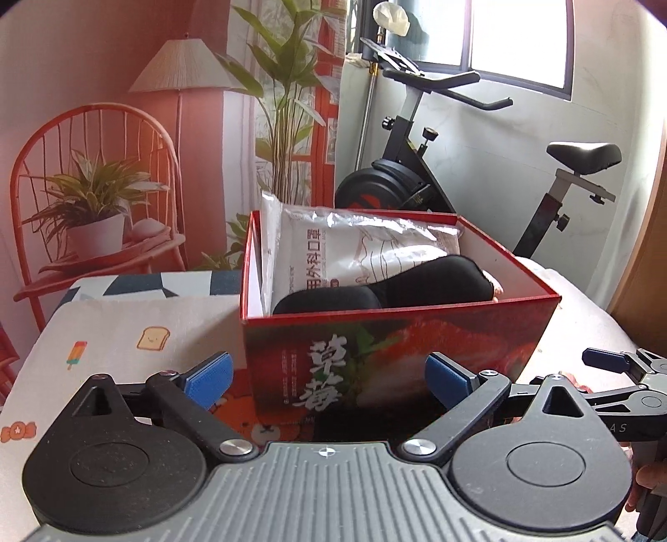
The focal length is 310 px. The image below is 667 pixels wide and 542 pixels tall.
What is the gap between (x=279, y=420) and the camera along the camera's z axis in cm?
26.2

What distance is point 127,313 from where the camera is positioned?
0.383 m

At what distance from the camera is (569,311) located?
456mm

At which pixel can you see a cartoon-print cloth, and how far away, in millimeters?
[125,329], 354 millimeters

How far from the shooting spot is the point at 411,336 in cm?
23.1

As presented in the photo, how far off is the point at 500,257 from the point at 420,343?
0.198 meters

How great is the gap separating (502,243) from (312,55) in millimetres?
973

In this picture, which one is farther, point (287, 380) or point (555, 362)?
point (555, 362)

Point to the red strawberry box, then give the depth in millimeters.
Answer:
(396, 342), 232 millimeters

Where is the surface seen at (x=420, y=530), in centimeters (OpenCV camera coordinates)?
(1.5, 4.1, 3.7)

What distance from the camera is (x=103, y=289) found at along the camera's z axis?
0.431m

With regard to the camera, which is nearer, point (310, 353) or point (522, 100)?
point (310, 353)

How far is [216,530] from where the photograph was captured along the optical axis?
0.036 m

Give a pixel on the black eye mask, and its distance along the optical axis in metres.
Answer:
(388, 288), 0.342 metres

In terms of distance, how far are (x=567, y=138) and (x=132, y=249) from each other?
1.386m

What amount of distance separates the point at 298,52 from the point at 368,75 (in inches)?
29.54

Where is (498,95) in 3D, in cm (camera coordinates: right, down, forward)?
(66.2, -72.2, 91.7)

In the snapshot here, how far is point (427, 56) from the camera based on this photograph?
3.902ft

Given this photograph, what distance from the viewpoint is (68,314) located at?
13.98 inches
